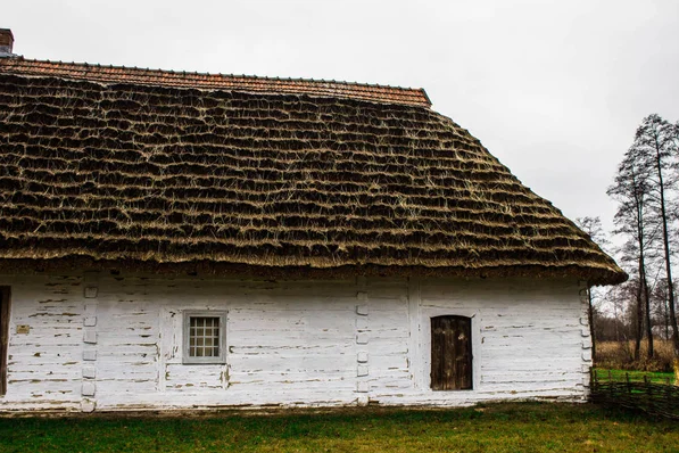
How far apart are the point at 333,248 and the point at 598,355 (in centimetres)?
2216

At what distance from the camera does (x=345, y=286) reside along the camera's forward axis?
1030cm

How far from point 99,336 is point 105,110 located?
447 cm

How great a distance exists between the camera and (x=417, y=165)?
456 inches

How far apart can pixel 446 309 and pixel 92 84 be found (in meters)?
8.31

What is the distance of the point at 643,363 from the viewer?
78.2 ft

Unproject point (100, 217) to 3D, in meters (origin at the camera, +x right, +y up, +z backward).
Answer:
(-3.82, 0.14, -9.34)

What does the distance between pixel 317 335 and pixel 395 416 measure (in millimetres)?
1865

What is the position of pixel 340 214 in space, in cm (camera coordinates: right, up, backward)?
(2, 21, -1020)

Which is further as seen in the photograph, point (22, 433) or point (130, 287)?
point (130, 287)

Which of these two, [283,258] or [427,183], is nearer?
[283,258]

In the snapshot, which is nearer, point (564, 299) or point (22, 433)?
point (22, 433)

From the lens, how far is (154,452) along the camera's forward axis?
7.41 meters

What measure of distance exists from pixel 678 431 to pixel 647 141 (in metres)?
20.8

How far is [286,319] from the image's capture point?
397 inches

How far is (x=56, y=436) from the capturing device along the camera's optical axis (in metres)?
8.03

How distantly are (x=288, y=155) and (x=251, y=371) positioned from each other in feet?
13.4

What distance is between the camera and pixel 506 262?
10.0 meters

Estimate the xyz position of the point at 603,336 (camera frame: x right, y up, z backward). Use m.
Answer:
(20.86, -8.67, -46.07)

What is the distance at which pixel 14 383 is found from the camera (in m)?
9.25

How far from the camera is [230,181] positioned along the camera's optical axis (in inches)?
409
